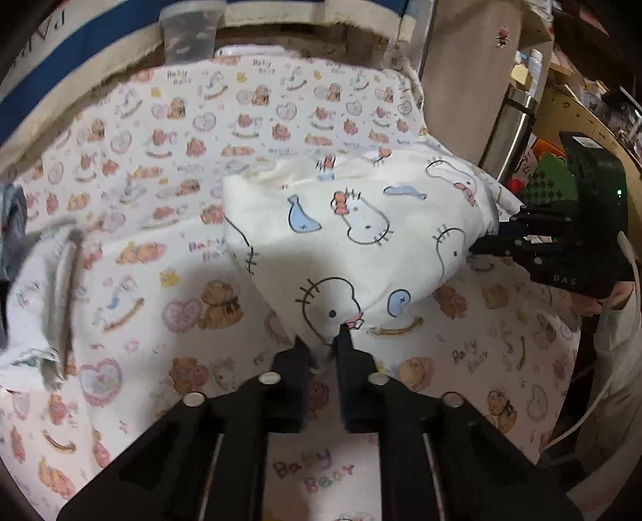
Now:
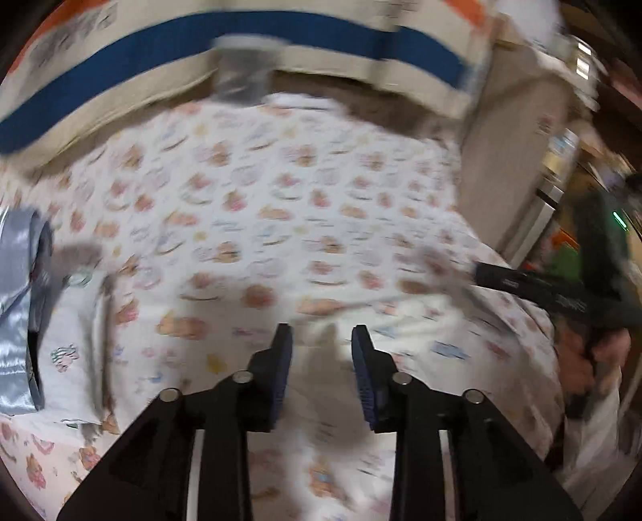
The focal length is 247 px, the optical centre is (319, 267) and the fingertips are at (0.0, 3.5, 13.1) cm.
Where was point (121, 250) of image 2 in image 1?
[92, 215]
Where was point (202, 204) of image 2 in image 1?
[164, 156]
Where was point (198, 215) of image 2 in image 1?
[160, 166]
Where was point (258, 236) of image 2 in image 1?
[219, 170]
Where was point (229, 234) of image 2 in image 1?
[191, 173]
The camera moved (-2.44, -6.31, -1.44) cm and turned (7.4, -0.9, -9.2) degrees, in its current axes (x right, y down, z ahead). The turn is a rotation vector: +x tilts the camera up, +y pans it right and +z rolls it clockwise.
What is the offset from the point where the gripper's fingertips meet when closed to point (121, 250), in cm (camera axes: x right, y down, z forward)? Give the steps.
Match in image 1: (92, 215)
Lens distortion: too large to triangulate
Depth ≈ 23.0 cm
Right of the camera ≈ -24.4 cm
Down from the camera ≈ -2.1 cm
From the fingertips = (right, down, depth) − fingertips = (-24.4, -2.1, 23.0) − (0.0, 3.5, 13.1) = (-24.4, -5.6, 9.9) cm
Between the fingers? no
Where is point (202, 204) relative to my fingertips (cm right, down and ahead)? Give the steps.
Match in image 1: (164, 156)
Lens distortion: too large to triangulate
Depth ≈ 30.6 cm
Right of the camera ≈ -16.2 cm
Down from the camera ≈ -8.8 cm
From the fingertips = (right, down, depth) − fingertips = (-16.2, -8.8, 30.6) − (0.0, 3.5, 13.1) = (-16.2, -12.3, 17.5) cm
Between the fingers? no
